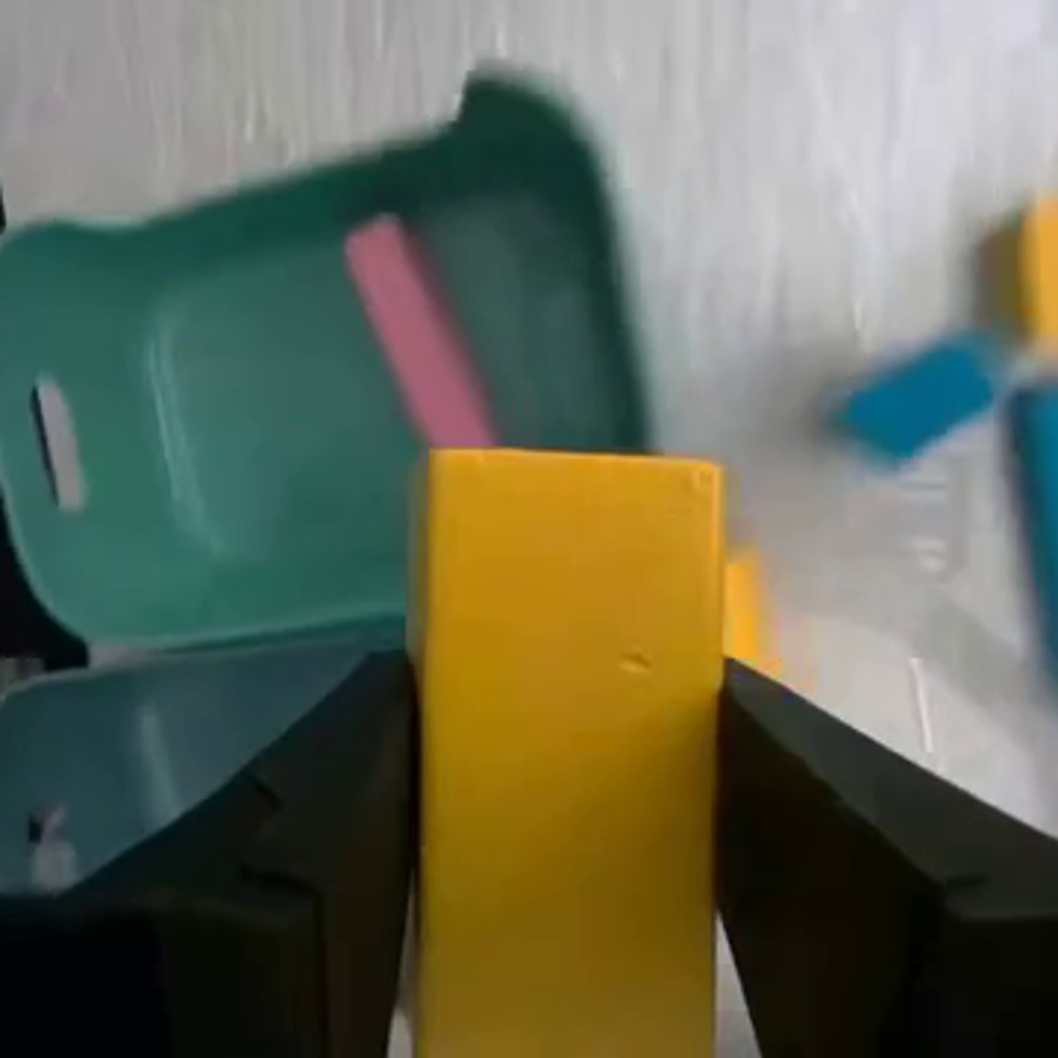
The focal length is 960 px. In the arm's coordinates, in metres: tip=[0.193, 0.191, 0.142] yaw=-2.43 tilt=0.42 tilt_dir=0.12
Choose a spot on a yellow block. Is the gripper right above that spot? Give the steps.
Yellow block: at (562, 733)
Going straight down, the gripper lands at: (563, 693)
Gap right in the picture ≈ 0.006 m
Gap up in the picture ≈ 0.002 m
Picture right, in the arm's axes = (cos(yaw), sin(yaw)) = (cos(-2.43), sin(-2.43)) = (-0.757, -0.653)
Picture up, in the arm's axes = (-sin(yaw), cos(yaw)) = (0.653, -0.757)
Move = gap right × picture right + gap up × picture up = 0.006 × (-0.757, -0.653) + 0.002 × (0.653, -0.757) = (-0.003, -0.005) m
Target = tip + move = (0.193, 0.191) + (-0.003, -0.005) = (0.190, 0.186) m
Length of the move = √((-0.003)² + (-0.005)²) = 0.006 m
Lined up (within 0.02 m)? 0.006 < 0.02, so yes
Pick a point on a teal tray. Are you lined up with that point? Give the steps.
Teal tray: at (213, 412)
Going straight down, the gripper lands at: (563, 693)
Gap right in the picture ≈ -0.142 m
Gap up in the picture ≈ 0.030 m
Picture right, in the arm's axes = (cos(yaw), sin(yaw)) = (cos(-2.43), sin(-2.43)) = (-0.757, -0.653)
Picture up, in the arm's axes = (-sin(yaw), cos(yaw)) = (0.653, -0.757)
Move = gap right × picture right + gap up × picture up = -0.142 × (-0.757, -0.653) + 0.030 × (0.653, -0.757) = (0.127, 0.070) m
Target = tip + move = (0.193, 0.191) + (0.127, 0.070) = (0.320, 0.261) m
Length of the move = √(0.127² + 0.070²) = 0.145 m
Lined up (within 0.02 m)? 0.145 ≥ 0.02, so no
